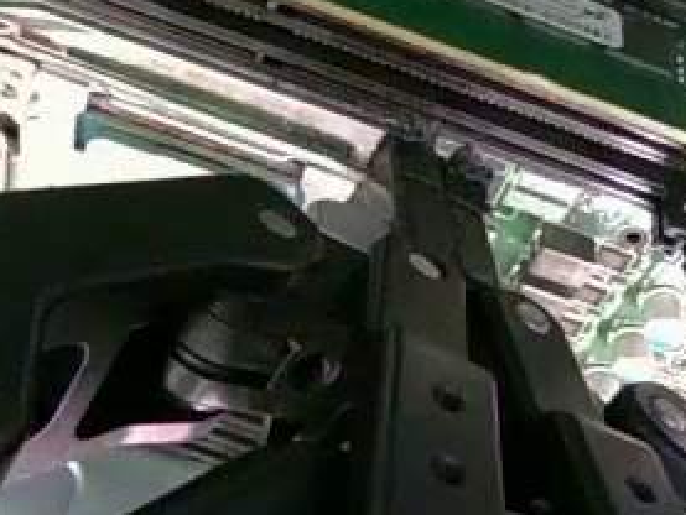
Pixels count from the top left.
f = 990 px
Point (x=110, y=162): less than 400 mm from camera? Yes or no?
yes
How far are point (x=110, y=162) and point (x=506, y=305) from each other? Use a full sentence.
The 3D distance between point (x=110, y=162) and point (x=506, y=305) comes to 84 mm.
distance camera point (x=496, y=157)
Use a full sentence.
The picture puts point (x=496, y=157) at a depth of 165 mm.
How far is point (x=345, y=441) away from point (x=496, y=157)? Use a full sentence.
The distance from point (x=345, y=441) to point (x=496, y=157) is 87 mm.
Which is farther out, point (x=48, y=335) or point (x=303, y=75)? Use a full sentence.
Of the pair point (x=48, y=335) and point (x=303, y=75), the one farther out is point (x=303, y=75).
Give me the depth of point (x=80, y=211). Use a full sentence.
Point (x=80, y=211) is at a depth of 96 mm.
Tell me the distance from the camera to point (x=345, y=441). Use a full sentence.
In this image, the depth of point (x=345, y=441) is roughly 89 mm.
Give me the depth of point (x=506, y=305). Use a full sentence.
The picture puts point (x=506, y=305) at a depth of 126 mm.
